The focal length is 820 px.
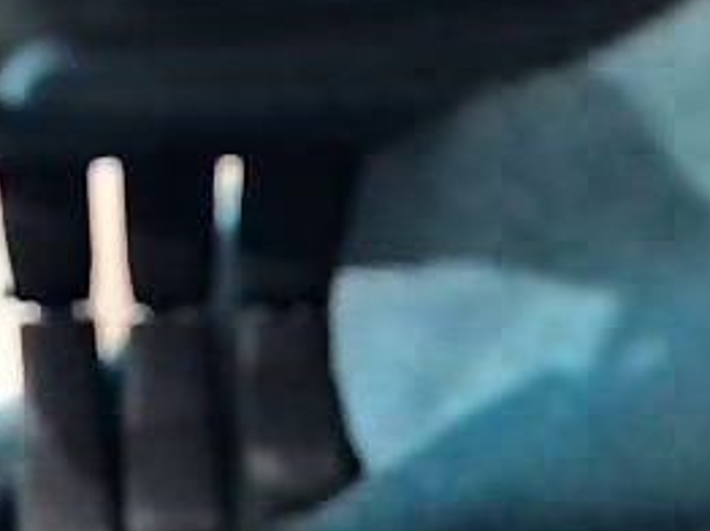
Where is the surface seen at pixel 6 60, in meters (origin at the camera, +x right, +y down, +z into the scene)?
(-0.029, -0.017, 0.065)

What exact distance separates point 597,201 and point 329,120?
6.6 centimetres

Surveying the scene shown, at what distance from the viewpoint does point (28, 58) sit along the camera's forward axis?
6.5 centimetres

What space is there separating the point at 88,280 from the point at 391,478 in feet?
0.176

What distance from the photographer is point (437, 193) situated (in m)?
0.143

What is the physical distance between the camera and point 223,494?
0.109 m

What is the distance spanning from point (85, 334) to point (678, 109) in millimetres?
97

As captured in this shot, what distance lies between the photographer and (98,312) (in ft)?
0.409

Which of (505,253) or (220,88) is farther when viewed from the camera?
(505,253)

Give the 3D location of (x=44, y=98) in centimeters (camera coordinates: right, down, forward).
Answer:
(-2.8, -1.5, 7.0)

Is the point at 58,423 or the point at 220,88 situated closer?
the point at 220,88

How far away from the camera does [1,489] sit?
0.112 metres

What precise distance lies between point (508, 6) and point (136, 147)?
0.039 m

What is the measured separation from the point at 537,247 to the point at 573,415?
33 mm

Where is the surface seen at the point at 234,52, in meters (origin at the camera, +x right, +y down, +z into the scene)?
(-0.010, -0.018, 0.069)

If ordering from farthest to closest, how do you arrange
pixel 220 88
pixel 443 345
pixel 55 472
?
pixel 443 345 → pixel 55 472 → pixel 220 88

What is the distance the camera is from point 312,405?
0.114m

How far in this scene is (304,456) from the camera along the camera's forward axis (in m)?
0.113

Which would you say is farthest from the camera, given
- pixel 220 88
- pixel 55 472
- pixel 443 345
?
pixel 443 345

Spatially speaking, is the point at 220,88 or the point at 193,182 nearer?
the point at 220,88

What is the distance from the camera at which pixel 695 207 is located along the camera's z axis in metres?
0.137

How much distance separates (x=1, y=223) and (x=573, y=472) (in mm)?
85

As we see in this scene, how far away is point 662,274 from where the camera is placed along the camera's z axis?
0.135 metres
